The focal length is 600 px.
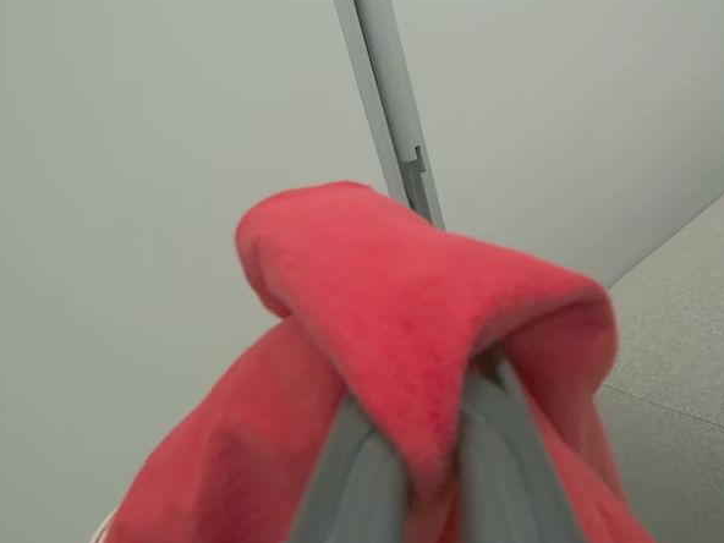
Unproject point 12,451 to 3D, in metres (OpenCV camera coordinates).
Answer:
(-0.296, 0.154, 0.550)

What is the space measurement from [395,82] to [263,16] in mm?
177

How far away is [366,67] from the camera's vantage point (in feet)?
2.266

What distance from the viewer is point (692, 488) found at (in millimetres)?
417

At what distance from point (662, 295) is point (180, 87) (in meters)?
0.498

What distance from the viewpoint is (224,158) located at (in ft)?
2.011

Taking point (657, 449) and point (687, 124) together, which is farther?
point (687, 124)

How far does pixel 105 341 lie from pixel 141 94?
0.744ft

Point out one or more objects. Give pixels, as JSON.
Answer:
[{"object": "fleecy red garment", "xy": [398, 290]}]

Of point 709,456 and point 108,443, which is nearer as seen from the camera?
point 709,456

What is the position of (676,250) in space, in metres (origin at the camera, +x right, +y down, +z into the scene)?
(0.350, -0.024, 0.621)

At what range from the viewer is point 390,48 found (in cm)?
70.2

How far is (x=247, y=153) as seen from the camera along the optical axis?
2.058ft

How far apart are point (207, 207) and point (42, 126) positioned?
0.506 feet

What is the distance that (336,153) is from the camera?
686 millimetres

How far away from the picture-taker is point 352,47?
0.673 meters

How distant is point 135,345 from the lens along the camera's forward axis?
594mm

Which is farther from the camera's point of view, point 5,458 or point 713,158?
point 713,158
